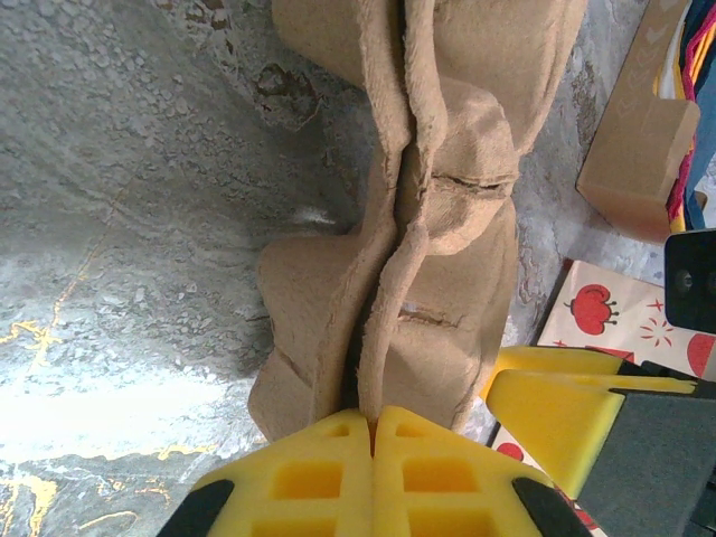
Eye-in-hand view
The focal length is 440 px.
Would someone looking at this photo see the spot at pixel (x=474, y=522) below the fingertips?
Yes.
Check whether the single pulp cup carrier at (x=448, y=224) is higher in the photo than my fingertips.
Yes.
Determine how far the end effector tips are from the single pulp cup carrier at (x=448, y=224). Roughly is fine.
Something like 2 inches.
